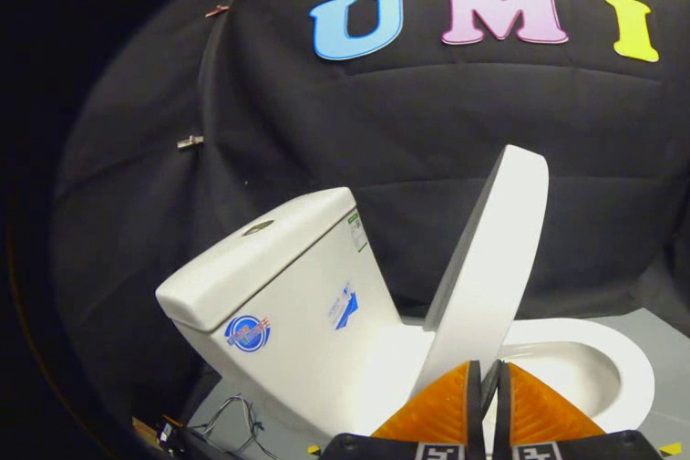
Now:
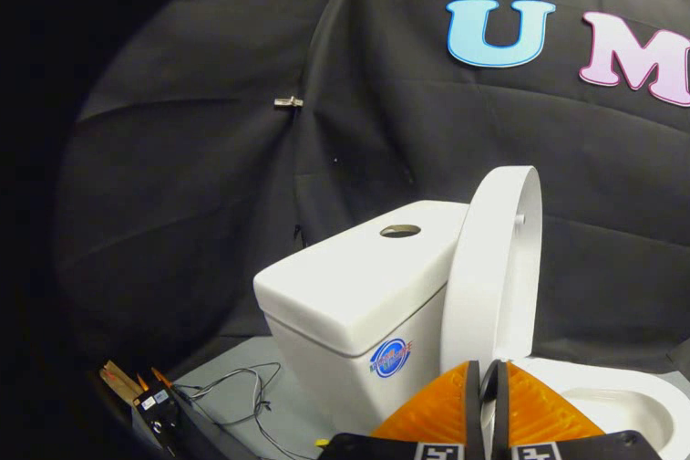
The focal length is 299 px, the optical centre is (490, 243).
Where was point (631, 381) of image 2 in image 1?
[558, 326]
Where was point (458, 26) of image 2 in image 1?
[322, 28]
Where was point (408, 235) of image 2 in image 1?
[263, 228]
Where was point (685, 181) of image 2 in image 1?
[579, 114]
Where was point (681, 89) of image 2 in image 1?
[552, 28]
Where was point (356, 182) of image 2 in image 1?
[268, 198]
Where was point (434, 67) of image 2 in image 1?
[308, 72]
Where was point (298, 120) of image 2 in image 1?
[203, 155]
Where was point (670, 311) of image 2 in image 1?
[610, 248]
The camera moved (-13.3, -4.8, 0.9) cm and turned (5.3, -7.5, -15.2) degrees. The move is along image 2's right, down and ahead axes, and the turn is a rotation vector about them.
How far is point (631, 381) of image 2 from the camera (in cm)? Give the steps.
Same point in image 1: (558, 326)
Lens distortion: too large to triangulate
Depth by eye: about 45.8 cm
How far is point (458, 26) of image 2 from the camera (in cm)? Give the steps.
Same point in image 1: (322, 28)
Lens distortion: too large to triangulate
Depth by eye: about 66.0 cm
